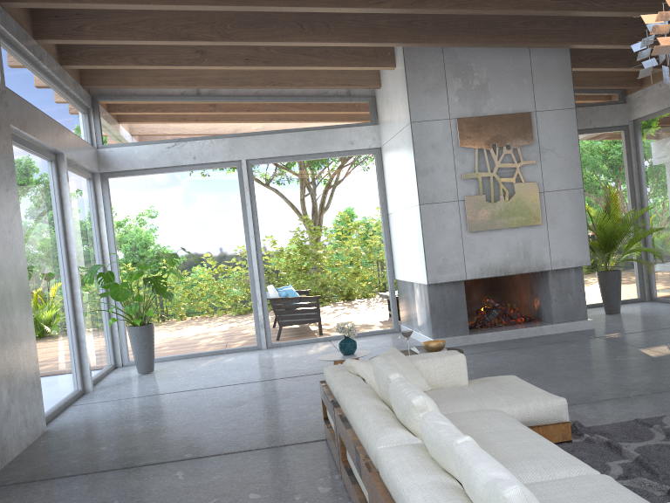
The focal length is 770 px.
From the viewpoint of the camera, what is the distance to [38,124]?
778 cm

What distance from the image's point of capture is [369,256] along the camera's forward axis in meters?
11.2

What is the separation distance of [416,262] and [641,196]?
422cm

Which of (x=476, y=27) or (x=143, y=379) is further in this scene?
(x=143, y=379)

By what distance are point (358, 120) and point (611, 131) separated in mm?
3824

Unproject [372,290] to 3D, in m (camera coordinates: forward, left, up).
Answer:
(11.18, -0.54, -0.56)

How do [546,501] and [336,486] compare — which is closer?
[546,501]

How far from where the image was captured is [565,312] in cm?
939

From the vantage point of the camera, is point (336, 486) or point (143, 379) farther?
point (143, 379)

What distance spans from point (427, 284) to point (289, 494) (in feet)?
16.8

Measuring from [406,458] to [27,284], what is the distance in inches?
194

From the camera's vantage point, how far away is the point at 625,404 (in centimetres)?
537

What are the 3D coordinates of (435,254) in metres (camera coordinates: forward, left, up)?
(9.09, -1.19, -0.04)

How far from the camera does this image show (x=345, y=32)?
27.5 feet

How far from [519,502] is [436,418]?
0.93 meters

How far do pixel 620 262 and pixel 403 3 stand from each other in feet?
17.1

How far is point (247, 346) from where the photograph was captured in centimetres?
1099

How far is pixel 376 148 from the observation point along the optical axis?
36.6ft

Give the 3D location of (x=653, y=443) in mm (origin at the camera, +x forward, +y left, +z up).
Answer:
(4361, -1830, -1099)

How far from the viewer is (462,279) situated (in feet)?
29.9

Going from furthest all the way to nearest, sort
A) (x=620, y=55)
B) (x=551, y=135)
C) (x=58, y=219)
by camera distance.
(x=620, y=55)
(x=551, y=135)
(x=58, y=219)

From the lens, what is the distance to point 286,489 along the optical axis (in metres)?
4.34

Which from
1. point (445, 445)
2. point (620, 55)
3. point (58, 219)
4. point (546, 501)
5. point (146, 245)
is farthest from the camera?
point (146, 245)
